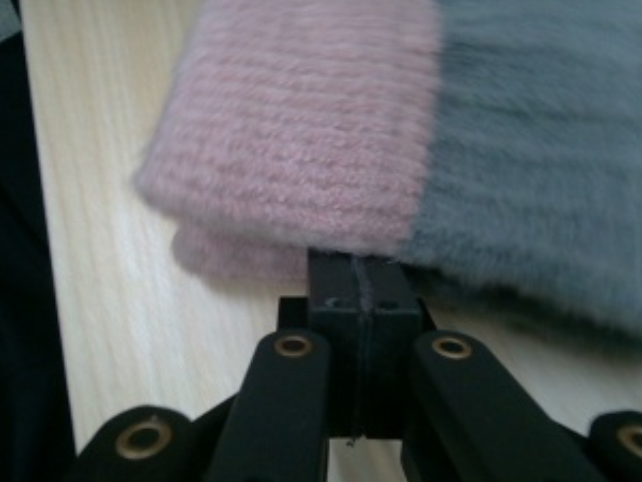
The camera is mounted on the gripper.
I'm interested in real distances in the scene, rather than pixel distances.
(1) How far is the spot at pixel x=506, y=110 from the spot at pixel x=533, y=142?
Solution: 9mm
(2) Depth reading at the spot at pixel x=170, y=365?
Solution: 117mm
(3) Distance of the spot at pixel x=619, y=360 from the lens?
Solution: 97mm
